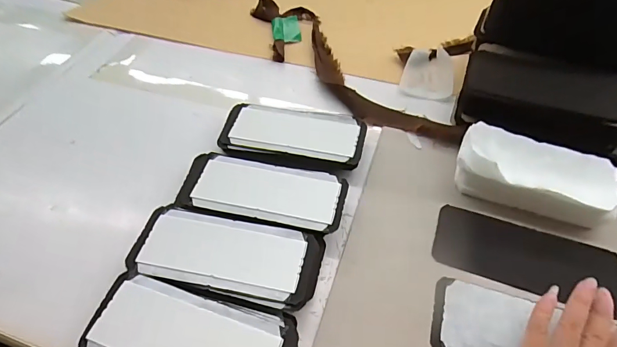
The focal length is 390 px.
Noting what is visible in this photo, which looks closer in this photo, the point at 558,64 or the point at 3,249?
the point at 3,249

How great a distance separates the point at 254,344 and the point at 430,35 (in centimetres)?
50.8

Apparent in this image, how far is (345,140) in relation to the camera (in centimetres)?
44.4

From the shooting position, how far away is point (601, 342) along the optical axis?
0.994 ft

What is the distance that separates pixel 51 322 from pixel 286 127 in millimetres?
301

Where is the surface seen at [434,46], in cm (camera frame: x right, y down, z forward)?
(18.8, -18.9, 57.7)

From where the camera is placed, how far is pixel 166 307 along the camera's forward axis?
0.32m

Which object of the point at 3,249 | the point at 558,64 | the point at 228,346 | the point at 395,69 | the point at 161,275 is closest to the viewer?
the point at 228,346

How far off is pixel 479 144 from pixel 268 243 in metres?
0.24

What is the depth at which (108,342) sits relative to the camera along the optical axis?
0.30m

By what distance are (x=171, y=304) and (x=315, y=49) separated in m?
0.42

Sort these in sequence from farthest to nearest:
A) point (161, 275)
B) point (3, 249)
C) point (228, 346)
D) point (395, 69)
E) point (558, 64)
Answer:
1. point (395, 69)
2. point (558, 64)
3. point (3, 249)
4. point (161, 275)
5. point (228, 346)

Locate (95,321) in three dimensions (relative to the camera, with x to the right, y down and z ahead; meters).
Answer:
(-0.174, 0.121, 0.316)

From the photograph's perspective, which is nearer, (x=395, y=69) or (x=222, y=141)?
(x=222, y=141)

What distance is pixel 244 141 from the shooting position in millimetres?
450

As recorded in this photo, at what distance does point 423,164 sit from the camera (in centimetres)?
44.6

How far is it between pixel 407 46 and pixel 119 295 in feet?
1.60

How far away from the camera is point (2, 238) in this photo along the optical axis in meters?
0.39

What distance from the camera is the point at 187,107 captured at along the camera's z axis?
531 millimetres

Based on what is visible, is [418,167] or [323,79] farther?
[323,79]

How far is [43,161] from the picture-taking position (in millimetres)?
447

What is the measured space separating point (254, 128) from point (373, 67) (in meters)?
0.21

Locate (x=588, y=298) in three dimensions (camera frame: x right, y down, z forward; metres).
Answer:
(0.228, 0.102, 0.316)
